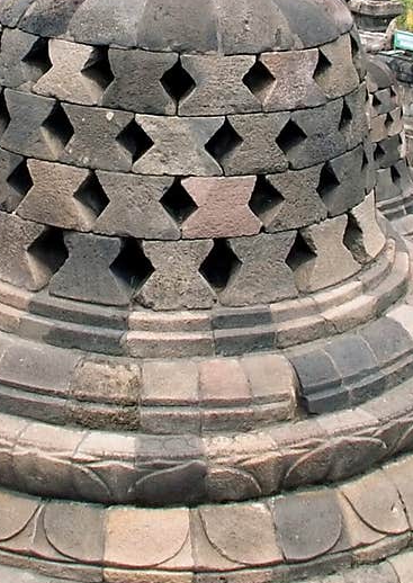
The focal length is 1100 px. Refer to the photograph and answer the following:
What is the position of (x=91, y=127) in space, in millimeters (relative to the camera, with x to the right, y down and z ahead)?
(-466, -663, 4414)

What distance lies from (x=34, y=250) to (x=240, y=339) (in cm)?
96

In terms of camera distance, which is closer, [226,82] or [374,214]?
[226,82]

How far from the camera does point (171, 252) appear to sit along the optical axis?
445 centimetres

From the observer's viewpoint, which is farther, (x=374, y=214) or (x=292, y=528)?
(x=374, y=214)

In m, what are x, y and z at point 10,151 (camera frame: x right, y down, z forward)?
(-0.84, -0.59, 4.63)

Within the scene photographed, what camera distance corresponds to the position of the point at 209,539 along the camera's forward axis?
169 inches

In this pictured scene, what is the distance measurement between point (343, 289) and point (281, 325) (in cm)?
38

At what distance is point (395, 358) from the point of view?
478 centimetres

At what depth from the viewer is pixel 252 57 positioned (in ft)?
14.4

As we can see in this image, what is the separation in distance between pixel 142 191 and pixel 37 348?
78cm

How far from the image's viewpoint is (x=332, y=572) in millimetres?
4434

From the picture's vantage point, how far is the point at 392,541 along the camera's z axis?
14.9ft

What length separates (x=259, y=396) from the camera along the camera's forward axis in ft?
14.6

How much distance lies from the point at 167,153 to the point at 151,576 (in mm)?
1600

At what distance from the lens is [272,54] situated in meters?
4.43

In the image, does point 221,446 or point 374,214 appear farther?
point 374,214

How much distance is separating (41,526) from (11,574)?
0.71 feet

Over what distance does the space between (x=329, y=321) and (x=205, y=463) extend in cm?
84

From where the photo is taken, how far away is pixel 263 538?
4.34 metres

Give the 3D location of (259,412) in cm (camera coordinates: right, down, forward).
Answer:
(20, 46, 444)
